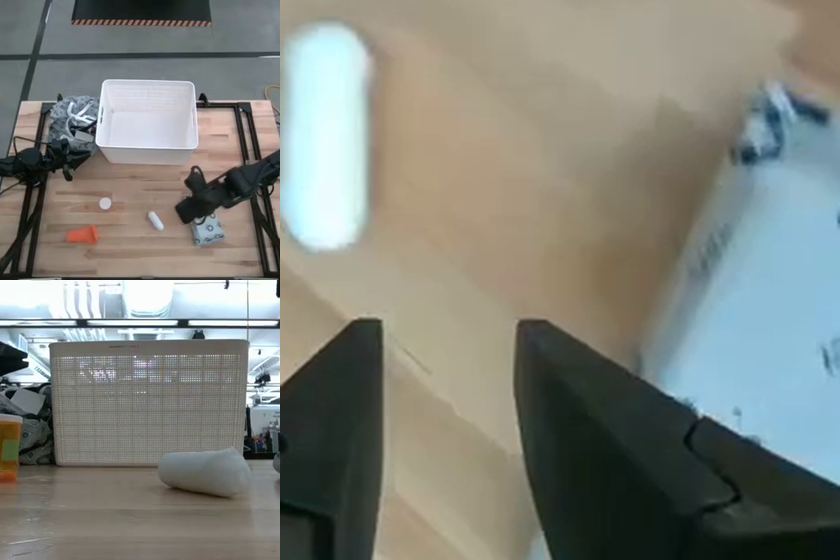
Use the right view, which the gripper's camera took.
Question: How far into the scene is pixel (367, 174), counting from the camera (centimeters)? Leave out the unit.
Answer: 29.1

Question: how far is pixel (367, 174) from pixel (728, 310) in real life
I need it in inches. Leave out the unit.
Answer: 5.5

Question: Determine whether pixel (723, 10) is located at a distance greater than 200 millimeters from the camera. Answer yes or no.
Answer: Yes

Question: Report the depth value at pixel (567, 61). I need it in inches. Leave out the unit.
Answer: 10.8

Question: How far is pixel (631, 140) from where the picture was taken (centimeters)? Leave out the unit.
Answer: 27.7

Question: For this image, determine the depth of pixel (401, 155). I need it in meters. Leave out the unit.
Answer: 0.289

